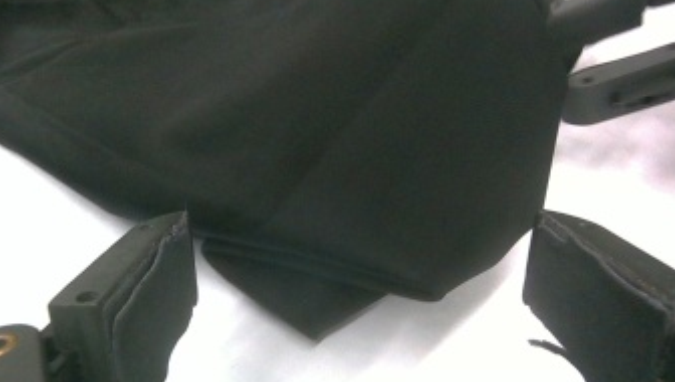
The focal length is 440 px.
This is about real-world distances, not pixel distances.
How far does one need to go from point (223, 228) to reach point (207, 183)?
0.011 meters

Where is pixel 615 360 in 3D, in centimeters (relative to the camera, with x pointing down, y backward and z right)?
(2.7, -7.1, 4.5)

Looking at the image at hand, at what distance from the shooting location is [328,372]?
122mm

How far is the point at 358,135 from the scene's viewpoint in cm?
10.6

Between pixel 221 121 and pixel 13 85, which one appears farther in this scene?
pixel 13 85

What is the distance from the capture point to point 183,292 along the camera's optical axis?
0.085 m

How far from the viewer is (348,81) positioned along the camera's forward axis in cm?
10.9

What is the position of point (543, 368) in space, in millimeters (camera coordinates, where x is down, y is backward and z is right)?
(54, -133, 63)

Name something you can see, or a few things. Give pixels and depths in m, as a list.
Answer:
- cloth (312, 306): 0.113 m

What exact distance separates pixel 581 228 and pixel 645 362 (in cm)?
2.6

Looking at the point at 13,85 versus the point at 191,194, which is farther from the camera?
the point at 13,85

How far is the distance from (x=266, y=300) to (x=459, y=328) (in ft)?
0.203

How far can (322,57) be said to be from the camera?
116mm

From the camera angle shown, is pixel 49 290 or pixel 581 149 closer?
pixel 49 290

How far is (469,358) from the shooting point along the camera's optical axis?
0.131 metres

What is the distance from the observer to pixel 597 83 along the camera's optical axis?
0.552 feet

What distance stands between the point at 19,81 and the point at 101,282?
121 millimetres

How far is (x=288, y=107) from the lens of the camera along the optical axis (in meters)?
0.108
